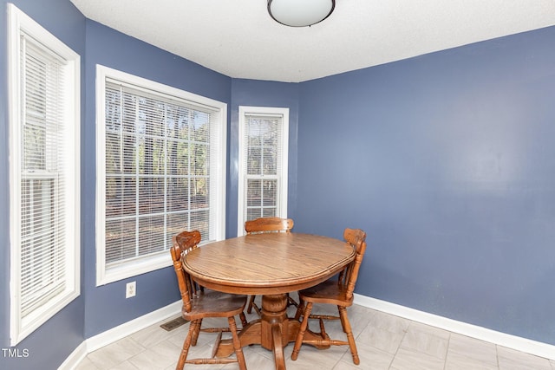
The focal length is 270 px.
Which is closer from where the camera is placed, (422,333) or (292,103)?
(422,333)

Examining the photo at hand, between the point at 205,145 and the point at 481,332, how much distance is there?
3149mm

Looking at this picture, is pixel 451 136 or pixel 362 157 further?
pixel 362 157

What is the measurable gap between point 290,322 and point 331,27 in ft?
7.54

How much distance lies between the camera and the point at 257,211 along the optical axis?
3400 mm

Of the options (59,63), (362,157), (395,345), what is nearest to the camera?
(59,63)

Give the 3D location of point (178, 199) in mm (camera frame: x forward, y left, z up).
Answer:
(2795, 1028, -153)

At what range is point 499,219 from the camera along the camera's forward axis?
224 cm

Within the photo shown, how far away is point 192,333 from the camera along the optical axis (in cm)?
176

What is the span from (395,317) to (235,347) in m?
1.71

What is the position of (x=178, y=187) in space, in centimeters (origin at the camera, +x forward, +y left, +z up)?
(278, 102, -3)

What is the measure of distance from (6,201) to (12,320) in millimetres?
591

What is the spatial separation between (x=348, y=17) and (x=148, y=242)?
254 centimetres

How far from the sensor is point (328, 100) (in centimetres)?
315

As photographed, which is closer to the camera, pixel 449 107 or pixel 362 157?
pixel 449 107

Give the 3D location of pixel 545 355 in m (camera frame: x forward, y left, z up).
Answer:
(2.05, -2.04, -1.30)

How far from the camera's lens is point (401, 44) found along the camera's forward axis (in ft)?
7.76

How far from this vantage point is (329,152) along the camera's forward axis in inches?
124

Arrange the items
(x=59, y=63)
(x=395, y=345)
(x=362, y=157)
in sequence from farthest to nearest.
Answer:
1. (x=362, y=157)
2. (x=395, y=345)
3. (x=59, y=63)

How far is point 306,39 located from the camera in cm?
230

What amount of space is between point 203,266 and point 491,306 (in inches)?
93.9

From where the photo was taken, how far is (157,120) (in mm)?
2557

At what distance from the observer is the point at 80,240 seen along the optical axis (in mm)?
1953
